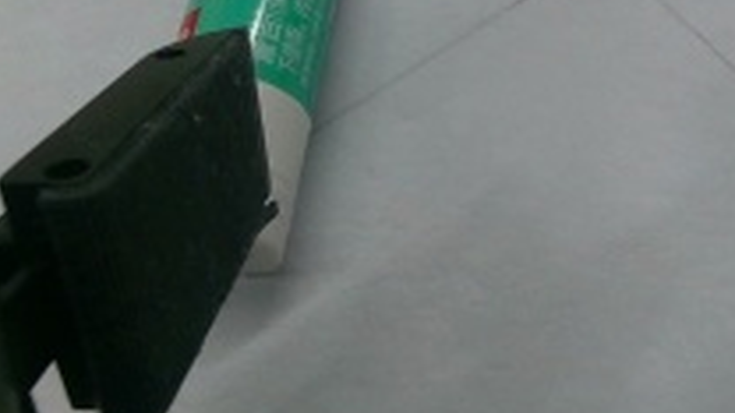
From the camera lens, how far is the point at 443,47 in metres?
0.15

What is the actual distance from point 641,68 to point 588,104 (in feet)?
0.04

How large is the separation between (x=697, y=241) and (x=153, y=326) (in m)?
0.09

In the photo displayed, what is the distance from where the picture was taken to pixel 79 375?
0.08 meters

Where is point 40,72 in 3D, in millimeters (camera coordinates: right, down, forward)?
(-65, -28, 168)

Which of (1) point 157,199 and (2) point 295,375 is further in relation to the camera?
(2) point 295,375

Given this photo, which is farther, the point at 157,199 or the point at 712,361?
the point at 712,361

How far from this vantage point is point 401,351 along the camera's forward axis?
127 millimetres

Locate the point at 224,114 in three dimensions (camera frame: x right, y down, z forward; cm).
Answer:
(-1.6, -1.1, 9.3)

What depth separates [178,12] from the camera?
6.56 inches

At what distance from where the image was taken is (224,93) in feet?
0.30

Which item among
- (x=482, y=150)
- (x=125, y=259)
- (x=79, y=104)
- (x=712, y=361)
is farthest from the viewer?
(x=79, y=104)

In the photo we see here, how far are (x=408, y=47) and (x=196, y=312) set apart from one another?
7.8 centimetres

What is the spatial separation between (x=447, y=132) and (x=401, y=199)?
0.01 meters

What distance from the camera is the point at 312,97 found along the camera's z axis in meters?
0.14

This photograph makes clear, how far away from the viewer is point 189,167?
0.284 feet

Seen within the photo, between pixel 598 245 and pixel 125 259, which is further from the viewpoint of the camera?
pixel 598 245

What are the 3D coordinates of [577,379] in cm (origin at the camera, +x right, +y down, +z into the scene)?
(3.3, 2.7, 11.8)

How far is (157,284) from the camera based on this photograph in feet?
0.27

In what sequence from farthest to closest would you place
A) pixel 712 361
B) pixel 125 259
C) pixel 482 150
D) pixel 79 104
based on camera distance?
pixel 79 104 → pixel 482 150 → pixel 712 361 → pixel 125 259

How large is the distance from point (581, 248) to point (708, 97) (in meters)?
0.04

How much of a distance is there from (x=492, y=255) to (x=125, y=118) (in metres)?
0.07

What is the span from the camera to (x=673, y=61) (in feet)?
0.45
